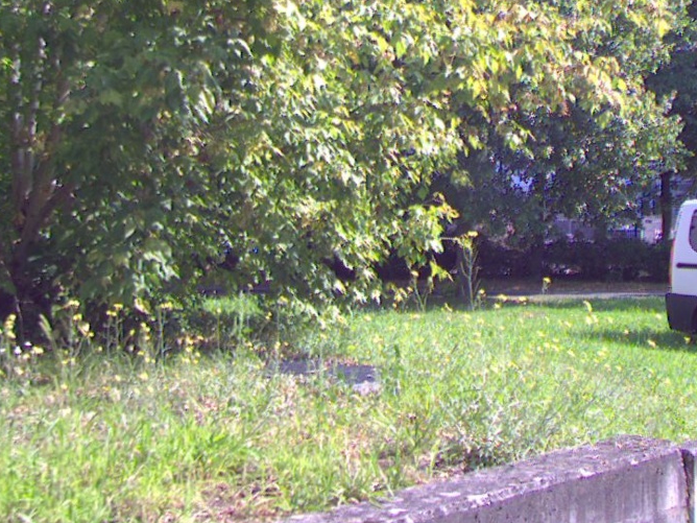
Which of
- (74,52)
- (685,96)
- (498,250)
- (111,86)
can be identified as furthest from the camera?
(498,250)

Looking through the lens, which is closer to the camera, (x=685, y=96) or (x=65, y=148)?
(x=65, y=148)

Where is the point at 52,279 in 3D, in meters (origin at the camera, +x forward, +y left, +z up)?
(29.68, 8.61, -0.48)

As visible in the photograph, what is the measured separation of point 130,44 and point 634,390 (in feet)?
13.9

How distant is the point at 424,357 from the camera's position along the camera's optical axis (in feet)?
17.2

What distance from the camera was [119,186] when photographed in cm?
511

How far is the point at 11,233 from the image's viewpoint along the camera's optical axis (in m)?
6.37

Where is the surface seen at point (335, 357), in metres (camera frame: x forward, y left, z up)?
(5.66, 0.08, -0.50)

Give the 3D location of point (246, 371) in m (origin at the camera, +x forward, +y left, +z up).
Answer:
(5.20, 0.51, -0.53)

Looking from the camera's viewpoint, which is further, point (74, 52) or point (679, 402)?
point (679, 402)

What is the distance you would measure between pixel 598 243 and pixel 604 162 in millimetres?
9910

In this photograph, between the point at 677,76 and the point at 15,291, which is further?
the point at 677,76

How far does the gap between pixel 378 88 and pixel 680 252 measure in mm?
8128

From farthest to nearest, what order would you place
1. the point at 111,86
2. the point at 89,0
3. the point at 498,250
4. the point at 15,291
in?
1. the point at 498,250
2. the point at 15,291
3. the point at 89,0
4. the point at 111,86

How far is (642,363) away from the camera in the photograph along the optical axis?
8.68 m

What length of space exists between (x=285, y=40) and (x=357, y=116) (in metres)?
1.82

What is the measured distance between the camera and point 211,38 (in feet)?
14.7

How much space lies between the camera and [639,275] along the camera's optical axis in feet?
94.9

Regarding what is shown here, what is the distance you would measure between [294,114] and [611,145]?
47.5ft

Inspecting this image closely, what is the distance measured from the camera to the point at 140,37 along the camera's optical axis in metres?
4.48

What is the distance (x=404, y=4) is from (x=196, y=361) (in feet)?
6.53

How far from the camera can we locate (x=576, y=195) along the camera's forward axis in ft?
65.3

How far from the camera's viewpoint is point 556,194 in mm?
24182
